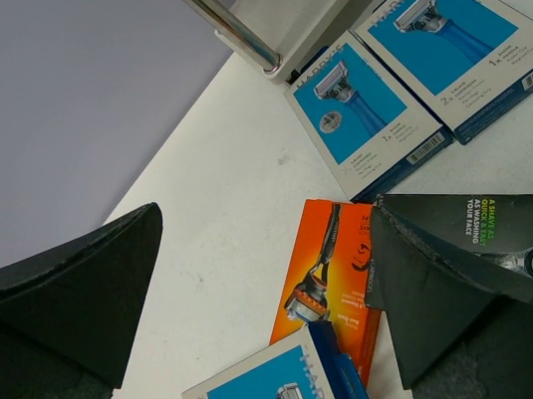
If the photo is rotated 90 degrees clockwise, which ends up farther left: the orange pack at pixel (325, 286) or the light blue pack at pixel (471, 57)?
the orange pack

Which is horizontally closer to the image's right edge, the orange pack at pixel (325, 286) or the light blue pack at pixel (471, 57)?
the light blue pack

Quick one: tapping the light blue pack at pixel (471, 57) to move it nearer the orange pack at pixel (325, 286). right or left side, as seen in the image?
right

